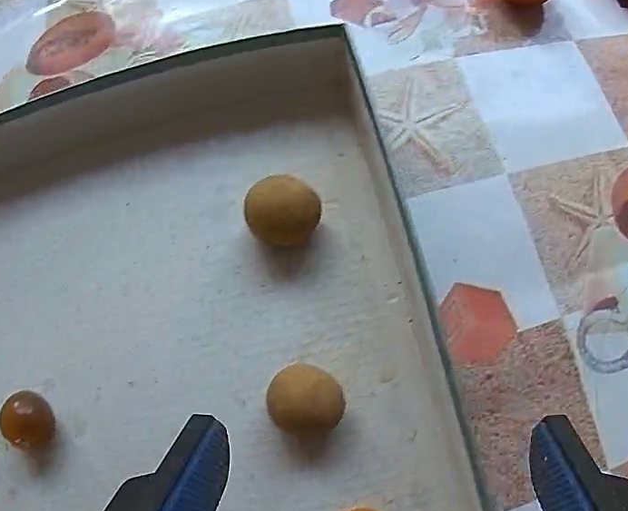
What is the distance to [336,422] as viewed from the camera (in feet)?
0.584

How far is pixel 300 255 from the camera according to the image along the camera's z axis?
214mm

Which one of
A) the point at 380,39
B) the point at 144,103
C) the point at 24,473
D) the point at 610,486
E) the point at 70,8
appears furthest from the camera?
the point at 70,8

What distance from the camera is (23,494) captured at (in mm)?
189

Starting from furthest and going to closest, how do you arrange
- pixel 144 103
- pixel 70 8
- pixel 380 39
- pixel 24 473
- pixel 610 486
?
pixel 70 8 → pixel 380 39 → pixel 144 103 → pixel 24 473 → pixel 610 486

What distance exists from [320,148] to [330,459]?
4.84 inches

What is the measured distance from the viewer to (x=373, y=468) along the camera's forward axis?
18.6 cm

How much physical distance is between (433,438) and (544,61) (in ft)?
0.593

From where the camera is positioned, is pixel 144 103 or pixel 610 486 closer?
pixel 610 486

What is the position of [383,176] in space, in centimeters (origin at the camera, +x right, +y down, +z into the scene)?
(2.5, -2.8, 19.9)

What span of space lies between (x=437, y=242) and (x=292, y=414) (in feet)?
0.290

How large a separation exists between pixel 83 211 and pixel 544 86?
21.3cm

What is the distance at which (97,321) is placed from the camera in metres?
0.210

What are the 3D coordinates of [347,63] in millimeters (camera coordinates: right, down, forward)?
(12, -78, 219)

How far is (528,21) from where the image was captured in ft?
0.817

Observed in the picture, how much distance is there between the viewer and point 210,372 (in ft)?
0.658

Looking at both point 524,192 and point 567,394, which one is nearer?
point 567,394

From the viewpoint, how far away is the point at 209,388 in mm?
199

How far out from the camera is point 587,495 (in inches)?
3.12

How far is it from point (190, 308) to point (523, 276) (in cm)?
12.9

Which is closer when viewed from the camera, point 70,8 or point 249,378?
point 249,378

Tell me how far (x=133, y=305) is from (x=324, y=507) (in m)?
0.104

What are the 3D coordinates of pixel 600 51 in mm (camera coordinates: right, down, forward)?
(141, -105, 242)
